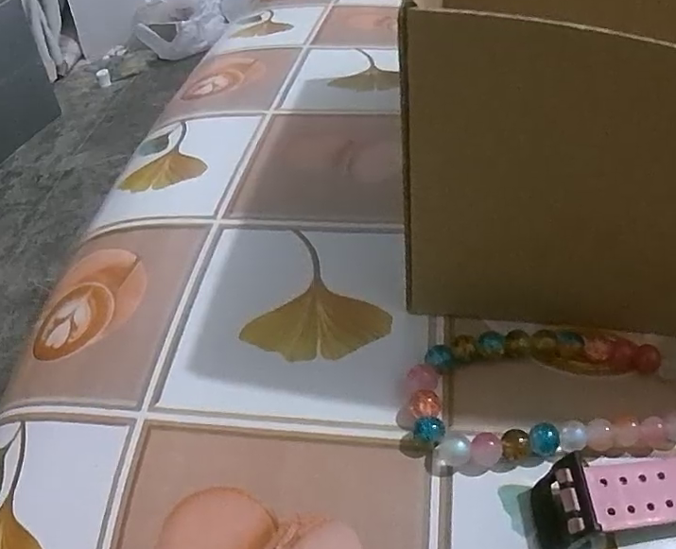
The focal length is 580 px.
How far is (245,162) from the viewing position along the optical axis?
29.3cm

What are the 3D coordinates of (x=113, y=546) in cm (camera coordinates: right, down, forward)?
(-7.2, 7.9, 15.5)

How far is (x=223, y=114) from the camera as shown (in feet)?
1.096

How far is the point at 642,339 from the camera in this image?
0.635ft

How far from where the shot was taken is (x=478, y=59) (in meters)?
0.135

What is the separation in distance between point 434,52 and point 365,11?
0.355 metres

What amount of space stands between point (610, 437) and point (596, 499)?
0.082 ft

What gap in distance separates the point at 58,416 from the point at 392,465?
12.3 centimetres

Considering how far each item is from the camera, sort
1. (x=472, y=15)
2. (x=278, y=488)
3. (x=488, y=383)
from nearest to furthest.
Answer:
(x=472, y=15)
(x=278, y=488)
(x=488, y=383)

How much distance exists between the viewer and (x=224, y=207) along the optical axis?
0.267m

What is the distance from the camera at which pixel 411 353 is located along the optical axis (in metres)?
0.199

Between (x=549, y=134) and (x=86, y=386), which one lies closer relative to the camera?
(x=549, y=134)

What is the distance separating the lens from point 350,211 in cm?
25.8

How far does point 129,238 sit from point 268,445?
0.133m

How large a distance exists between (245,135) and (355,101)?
0.067 m

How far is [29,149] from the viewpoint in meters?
1.397

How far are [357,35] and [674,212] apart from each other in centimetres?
31.7

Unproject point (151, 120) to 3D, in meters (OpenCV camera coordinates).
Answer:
(-0.462, -0.398, 1.369)

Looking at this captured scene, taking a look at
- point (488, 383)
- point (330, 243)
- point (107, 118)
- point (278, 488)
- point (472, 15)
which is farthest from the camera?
point (107, 118)

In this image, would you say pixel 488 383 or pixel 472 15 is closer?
pixel 472 15

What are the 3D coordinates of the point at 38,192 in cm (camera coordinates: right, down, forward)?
(-69.5, -22.4, 122.7)

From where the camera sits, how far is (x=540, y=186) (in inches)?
6.26
